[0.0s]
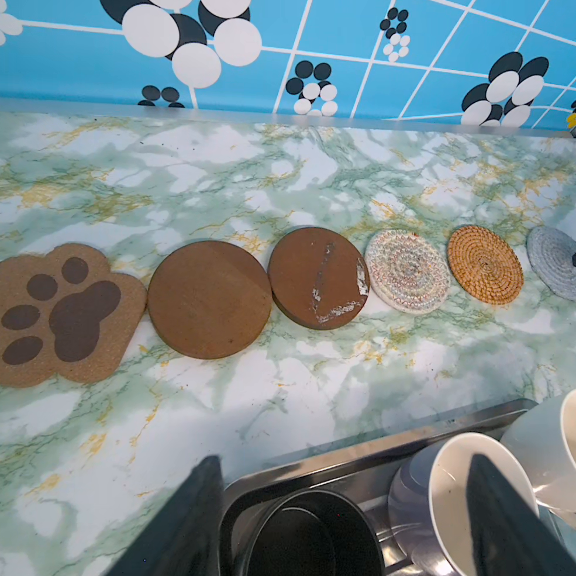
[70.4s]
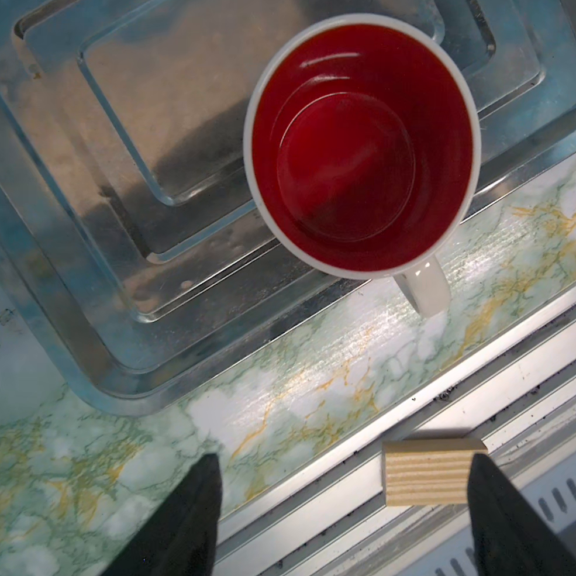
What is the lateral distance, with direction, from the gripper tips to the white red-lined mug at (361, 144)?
12 mm to the right

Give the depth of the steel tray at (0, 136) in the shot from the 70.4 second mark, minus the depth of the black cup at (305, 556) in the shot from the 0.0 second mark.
-87 mm

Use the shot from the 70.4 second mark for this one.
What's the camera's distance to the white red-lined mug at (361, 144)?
209 mm

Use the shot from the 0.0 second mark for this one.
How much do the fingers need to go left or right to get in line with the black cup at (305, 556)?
26 mm to the left

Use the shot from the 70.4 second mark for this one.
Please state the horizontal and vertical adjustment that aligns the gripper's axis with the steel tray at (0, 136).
173 mm to the left, then 46 mm up

